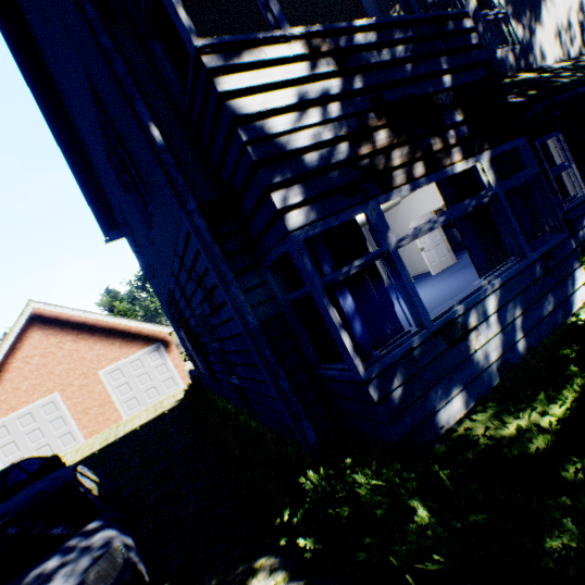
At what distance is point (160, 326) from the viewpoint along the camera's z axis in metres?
20.7

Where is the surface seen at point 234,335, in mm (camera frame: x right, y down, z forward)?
(-791, 606, 4846)

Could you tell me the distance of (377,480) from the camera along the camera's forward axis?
3.12 m

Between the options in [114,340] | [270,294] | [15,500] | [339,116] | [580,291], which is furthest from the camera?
[114,340]

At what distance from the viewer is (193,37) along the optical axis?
3331mm

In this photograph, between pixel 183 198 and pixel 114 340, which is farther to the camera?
pixel 114 340

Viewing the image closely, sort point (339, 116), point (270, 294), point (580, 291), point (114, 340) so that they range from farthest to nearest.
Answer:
point (114, 340), point (580, 291), point (270, 294), point (339, 116)

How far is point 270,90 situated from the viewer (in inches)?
139

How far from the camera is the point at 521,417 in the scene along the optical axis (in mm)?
3325

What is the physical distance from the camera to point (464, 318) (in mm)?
3956

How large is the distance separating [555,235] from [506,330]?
6.29 feet

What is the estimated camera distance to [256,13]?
11.9 meters

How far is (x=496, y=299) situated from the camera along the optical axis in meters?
4.19

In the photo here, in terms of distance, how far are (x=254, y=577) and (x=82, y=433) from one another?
19.2 metres

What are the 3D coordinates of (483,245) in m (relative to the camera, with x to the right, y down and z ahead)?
(2.75, -0.67, 4.86)

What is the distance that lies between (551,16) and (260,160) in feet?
30.9

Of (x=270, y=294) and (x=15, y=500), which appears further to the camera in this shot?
(x=15, y=500)

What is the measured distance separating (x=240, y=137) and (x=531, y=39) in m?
8.17

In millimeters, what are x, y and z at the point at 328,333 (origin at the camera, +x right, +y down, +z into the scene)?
(449, 505, 4185)

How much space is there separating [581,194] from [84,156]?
45.1 ft

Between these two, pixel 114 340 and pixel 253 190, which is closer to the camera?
pixel 253 190

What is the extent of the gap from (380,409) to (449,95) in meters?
4.08

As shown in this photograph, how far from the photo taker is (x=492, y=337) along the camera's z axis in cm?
406
